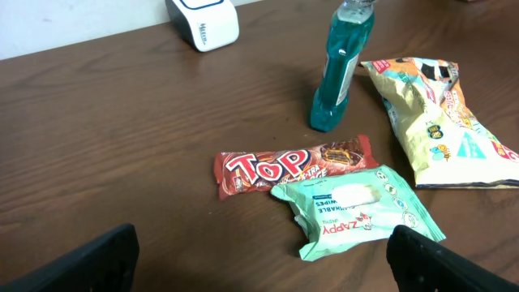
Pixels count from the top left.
**Advance the TCP 90 mm along its approach direction: would it remain short of the red Top chocolate bar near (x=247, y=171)?
(a) No (b) Yes**
b

**How far is the white barcode scanner displaced vertically from the end effector's aim, in the end effector frame?
(a) 71 mm down (b) 71 mm up**
b

**Which way and how far, horizontally and vertically, to line the fingers up with the bottle?
(a) 83 mm to the right, 74 mm down (b) 83 mm to the left, 74 mm up (c) 83 mm to the right, 74 mm up (d) 83 mm to the left, 74 mm down**
c

**If the end effector travels 90 mm straight along where it's pointed, does it stop short of the bottle?
(a) Yes (b) No**
a

**Fingertips: closer than 100 mm to the yellow snack bag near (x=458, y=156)?
(a) Yes (b) No**
b

**Tell me which way, left or right, the TCP should go for the green wipes pack.
(a) left (b) right**
b

**Do I correct left or right to get aligned with the red Top chocolate bar?
(a) left (b) right**
a

**Side offset from my fingertips to the white barcode scanner?
(a) 89 mm to the right (b) 89 mm to the left**
b

